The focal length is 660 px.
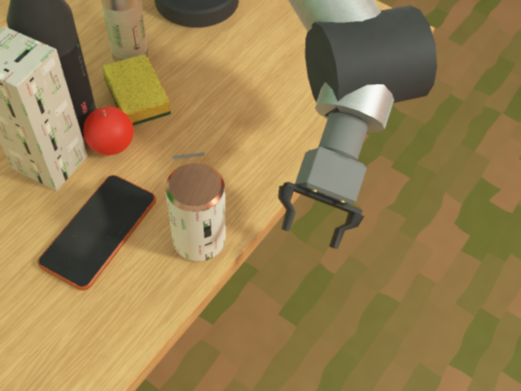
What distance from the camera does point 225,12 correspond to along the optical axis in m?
1.04

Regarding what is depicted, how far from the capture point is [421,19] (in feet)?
2.33

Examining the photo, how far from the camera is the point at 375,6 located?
0.72 metres

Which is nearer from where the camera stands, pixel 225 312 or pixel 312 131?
pixel 312 131

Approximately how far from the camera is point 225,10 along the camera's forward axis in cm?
104.1

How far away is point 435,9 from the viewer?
223.3cm

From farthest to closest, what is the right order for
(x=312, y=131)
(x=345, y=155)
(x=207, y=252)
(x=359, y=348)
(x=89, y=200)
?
(x=359, y=348), (x=312, y=131), (x=89, y=200), (x=207, y=252), (x=345, y=155)

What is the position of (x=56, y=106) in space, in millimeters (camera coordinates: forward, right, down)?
(782, -243, -106)

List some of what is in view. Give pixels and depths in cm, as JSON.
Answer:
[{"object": "can", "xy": [196, 211], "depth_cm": 71.4}, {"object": "phone", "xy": [97, 232], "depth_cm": 82.1}]

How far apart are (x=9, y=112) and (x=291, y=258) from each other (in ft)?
3.34

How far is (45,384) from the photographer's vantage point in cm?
71.9

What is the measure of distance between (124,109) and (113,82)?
54 millimetres

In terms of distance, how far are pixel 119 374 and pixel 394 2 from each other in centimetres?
184.6

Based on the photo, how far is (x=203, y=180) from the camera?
2.402ft

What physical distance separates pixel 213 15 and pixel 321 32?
0.37 m

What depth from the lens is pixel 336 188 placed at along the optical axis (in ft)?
2.32

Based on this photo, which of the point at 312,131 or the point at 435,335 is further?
the point at 435,335

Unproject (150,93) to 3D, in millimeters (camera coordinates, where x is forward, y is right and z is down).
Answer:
(929, -156, -145)
